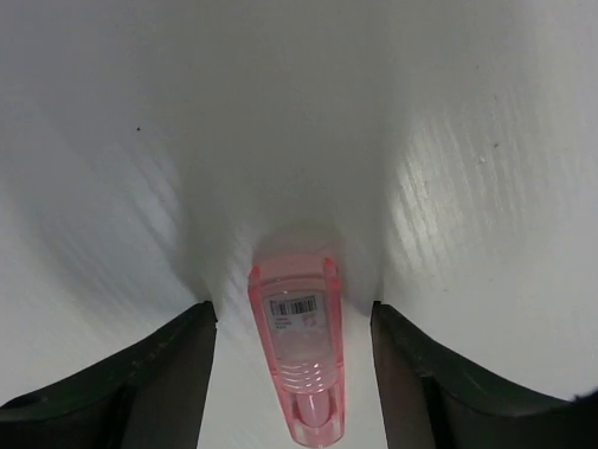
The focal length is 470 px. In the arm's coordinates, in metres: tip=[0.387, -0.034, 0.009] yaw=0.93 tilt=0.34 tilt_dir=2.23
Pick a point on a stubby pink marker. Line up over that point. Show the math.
Stubby pink marker: pixel (293, 288)
Where the gripper would land: (291, 311)
Error right in the picture ≈ 0.000 m
Error up in the picture ≈ 0.018 m
Picture right, in the arm's axes = (cos(yaw), sin(yaw)) = (cos(0.93), sin(0.93)) = (0.598, 0.802)
Picture up, in the arm's axes = (-sin(yaw), cos(yaw)) = (-0.802, 0.598)
Move = error right * picture right + error up * picture up = 0.000 * (0.598, 0.802) + 0.018 * (-0.802, 0.598) = (-0.014, 0.011) m
Target = tip + move = (0.387, -0.034) + (-0.014, 0.011) = (0.373, -0.023) m
Length of the move = sqrt((-0.014)^2 + 0.011^2) = 0.018 m
Already lined up (within 0.02 m)? 0.018 < 0.02, so yes
